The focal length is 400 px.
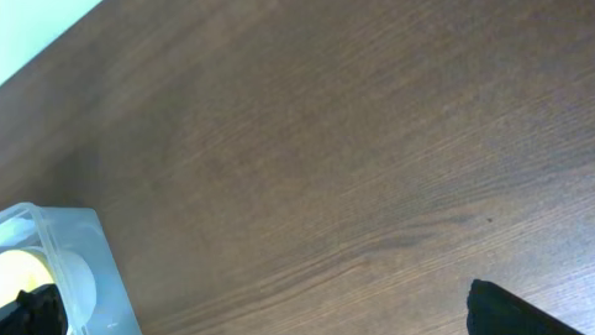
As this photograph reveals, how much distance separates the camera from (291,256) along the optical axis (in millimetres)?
406

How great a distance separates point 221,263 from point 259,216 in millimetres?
67

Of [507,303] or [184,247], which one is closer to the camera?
[507,303]

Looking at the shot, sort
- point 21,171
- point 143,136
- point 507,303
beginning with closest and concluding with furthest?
point 507,303 → point 143,136 → point 21,171

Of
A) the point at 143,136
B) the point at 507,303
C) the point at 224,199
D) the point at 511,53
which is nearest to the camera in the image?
the point at 507,303

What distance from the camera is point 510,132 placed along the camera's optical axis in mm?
362

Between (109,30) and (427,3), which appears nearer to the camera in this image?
(427,3)

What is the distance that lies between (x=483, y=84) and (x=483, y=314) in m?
0.321

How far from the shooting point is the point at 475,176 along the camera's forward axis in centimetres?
36.8

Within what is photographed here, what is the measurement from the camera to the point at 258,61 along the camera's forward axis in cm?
42.3

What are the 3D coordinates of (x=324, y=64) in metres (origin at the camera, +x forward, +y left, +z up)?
(0.405, -0.026, 0.103)

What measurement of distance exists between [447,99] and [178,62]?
28.7cm

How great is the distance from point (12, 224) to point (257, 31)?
1.106 ft

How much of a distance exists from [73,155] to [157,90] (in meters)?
0.144

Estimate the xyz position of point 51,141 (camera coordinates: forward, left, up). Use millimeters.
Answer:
(492, 323, 34)

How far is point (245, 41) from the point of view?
0.428 meters

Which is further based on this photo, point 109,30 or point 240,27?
point 109,30

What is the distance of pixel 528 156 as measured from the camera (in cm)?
35.8

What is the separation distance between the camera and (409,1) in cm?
38.7

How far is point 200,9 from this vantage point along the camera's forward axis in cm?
44.3

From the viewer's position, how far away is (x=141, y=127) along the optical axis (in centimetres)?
45.7

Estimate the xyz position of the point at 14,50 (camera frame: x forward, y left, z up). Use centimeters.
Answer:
(47.9, 36.8, 15.2)

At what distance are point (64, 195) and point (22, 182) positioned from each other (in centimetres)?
7.7
